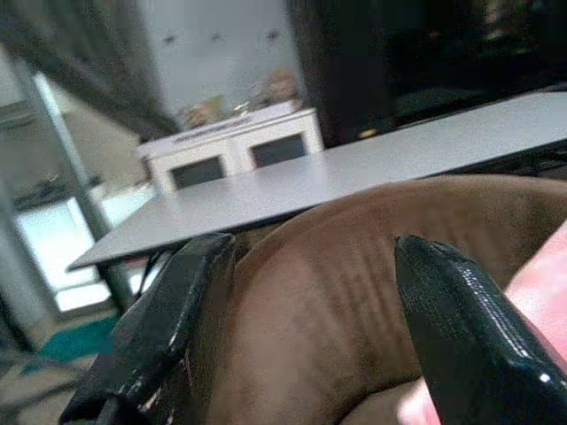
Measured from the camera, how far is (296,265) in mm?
687

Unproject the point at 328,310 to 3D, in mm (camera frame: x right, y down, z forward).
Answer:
(75, 179, 666)

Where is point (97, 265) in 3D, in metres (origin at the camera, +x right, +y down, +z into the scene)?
(-0.466, 0.126, 0.878)

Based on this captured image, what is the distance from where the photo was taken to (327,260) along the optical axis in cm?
69.5

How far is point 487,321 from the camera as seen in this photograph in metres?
0.062

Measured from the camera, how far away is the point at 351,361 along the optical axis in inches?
26.18

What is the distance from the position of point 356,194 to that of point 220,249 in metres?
0.684

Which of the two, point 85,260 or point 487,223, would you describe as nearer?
point 487,223

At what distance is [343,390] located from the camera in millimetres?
655

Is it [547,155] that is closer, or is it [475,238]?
[475,238]

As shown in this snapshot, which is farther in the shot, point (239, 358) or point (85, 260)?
point (85, 260)

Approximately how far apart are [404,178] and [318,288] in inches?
15.53

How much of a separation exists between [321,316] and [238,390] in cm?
19.9

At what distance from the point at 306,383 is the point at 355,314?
0.151 meters

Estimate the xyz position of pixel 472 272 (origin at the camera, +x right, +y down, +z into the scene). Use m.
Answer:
(0.038, 0.012, 0.073)

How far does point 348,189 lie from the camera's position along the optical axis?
3.039 feet

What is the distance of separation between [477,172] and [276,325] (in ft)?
2.006

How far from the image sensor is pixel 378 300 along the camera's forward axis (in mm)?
678

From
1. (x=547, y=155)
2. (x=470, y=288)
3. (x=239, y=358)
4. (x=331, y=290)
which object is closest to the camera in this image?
(x=470, y=288)

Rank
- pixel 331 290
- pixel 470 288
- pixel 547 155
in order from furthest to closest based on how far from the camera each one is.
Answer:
pixel 547 155
pixel 331 290
pixel 470 288

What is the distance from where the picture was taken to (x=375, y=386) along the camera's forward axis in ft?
2.240

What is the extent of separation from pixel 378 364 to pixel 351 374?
0.056 metres

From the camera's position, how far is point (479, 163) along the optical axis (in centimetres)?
86.6
